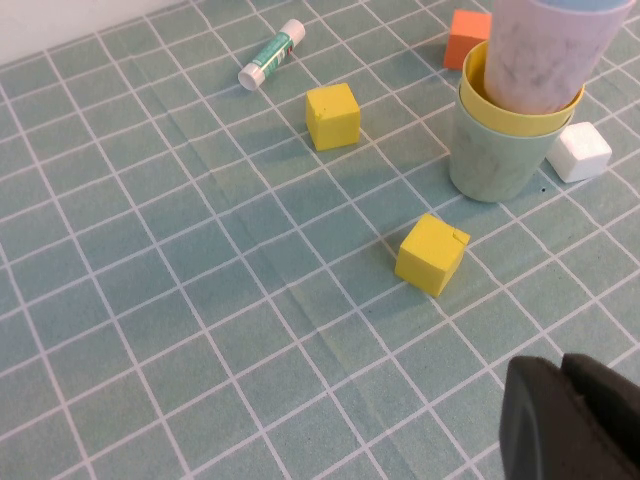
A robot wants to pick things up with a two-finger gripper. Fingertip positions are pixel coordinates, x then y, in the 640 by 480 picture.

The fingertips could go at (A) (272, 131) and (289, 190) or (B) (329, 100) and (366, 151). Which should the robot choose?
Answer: B

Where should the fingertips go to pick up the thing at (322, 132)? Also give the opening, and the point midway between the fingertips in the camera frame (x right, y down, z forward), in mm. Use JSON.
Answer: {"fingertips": [[298, 136], [364, 120]], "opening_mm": 57, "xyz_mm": [8, -96, 495]}

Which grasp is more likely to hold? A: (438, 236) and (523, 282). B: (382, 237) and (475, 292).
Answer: B

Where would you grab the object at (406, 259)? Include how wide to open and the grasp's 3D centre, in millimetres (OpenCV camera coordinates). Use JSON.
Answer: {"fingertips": [[393, 242], [466, 283]], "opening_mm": 58, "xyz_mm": [75, 11, 426]}

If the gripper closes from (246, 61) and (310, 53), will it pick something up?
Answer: Yes

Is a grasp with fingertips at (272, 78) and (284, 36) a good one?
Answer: No

